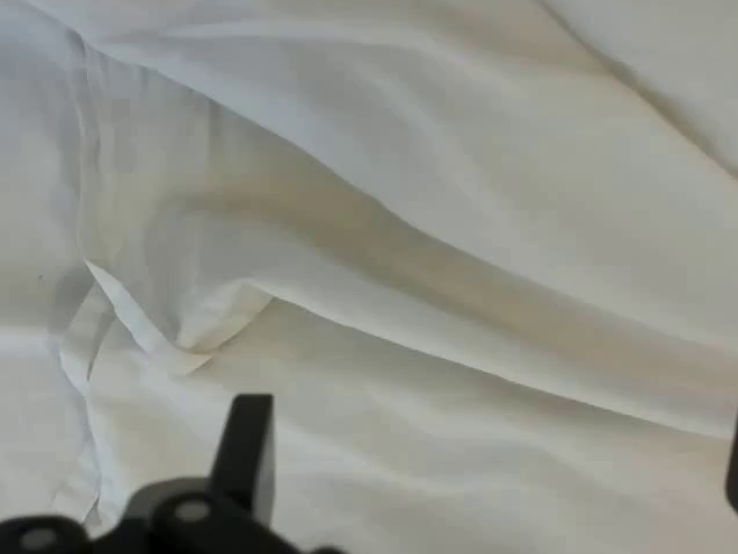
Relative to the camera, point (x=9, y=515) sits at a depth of 0.326 metres.
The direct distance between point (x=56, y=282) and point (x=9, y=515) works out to 0.104 metres.
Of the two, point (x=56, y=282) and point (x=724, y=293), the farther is point (x=56, y=282).
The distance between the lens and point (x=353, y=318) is 0.260 metres.
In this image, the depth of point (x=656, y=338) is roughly 0.259 metres.
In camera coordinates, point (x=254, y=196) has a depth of 0.277 metres.
